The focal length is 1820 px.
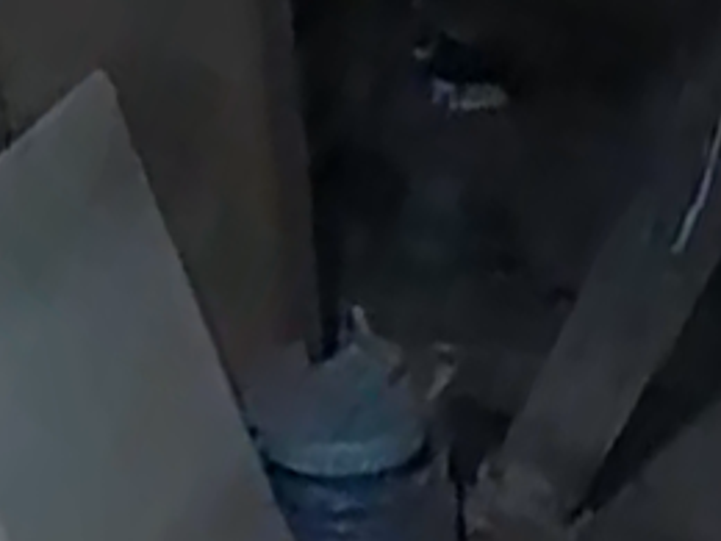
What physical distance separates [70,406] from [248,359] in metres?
0.183

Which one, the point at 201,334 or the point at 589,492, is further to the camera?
the point at 589,492

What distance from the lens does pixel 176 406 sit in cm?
174.3

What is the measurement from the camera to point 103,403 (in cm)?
177.7

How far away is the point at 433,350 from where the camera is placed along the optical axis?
2.285 m

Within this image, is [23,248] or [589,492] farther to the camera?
[589,492]

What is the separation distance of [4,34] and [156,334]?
36.0 cm

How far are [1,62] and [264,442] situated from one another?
51.9cm

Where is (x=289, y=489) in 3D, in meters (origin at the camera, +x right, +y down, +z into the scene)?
(-0.071, 0.219, 1.822)

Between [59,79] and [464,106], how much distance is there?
3.471 feet

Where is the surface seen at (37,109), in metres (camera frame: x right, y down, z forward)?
(-0.267, -0.133, 1.487)

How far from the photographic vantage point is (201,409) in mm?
1729

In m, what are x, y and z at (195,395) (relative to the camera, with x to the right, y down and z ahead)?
(-0.157, 0.119, 1.726)

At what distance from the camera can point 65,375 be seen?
1779 millimetres

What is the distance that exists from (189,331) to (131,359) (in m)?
0.085

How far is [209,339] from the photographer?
1671 mm

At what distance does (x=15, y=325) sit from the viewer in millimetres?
1766

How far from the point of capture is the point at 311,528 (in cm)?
184.2

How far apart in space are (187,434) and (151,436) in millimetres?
44

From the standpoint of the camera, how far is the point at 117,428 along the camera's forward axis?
1.792 metres
